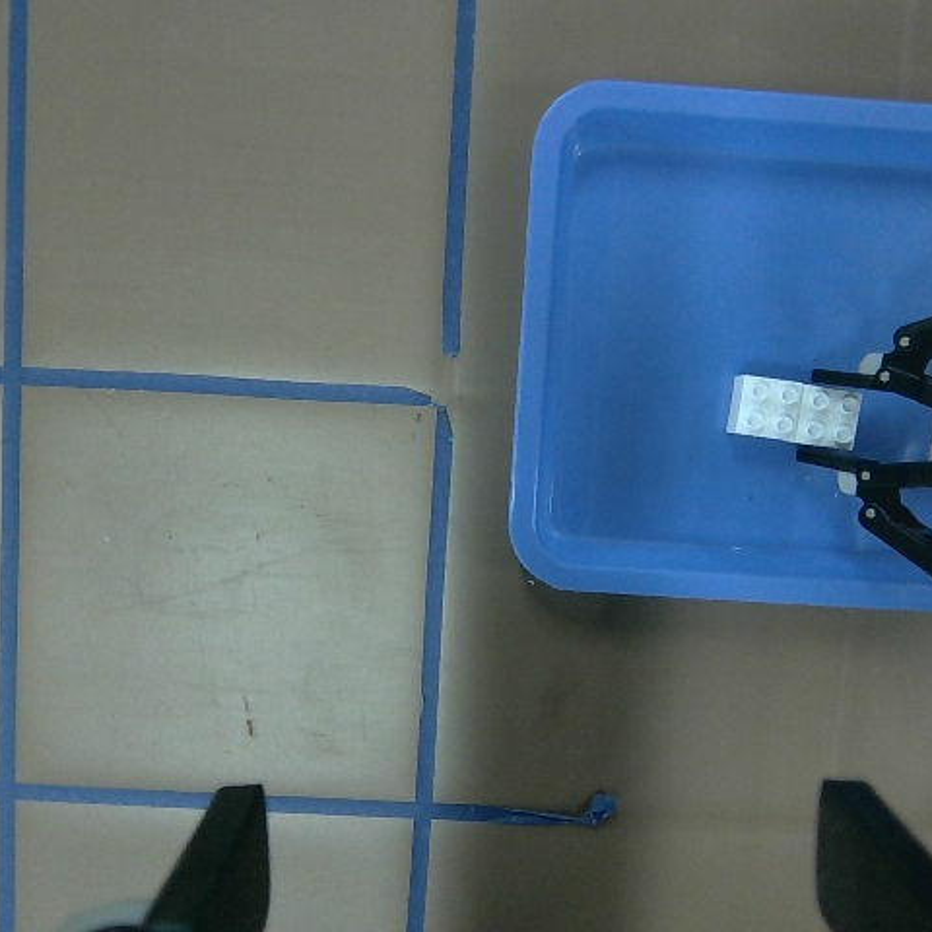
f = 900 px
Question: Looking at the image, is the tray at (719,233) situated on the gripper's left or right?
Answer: Right

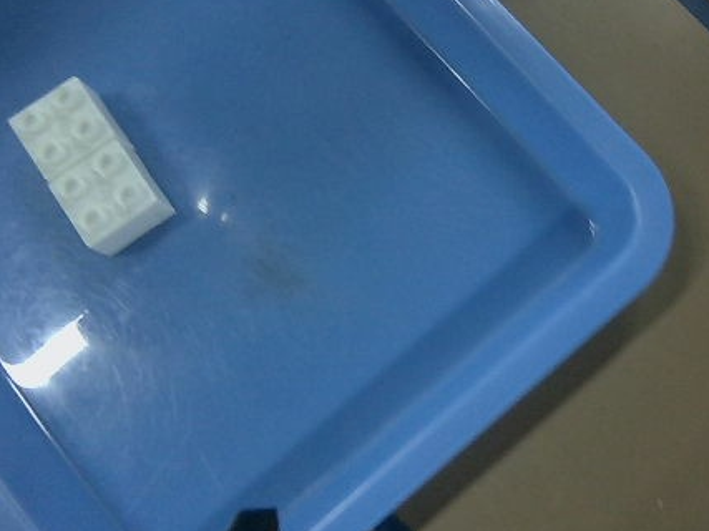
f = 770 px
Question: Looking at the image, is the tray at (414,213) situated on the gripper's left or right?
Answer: Left

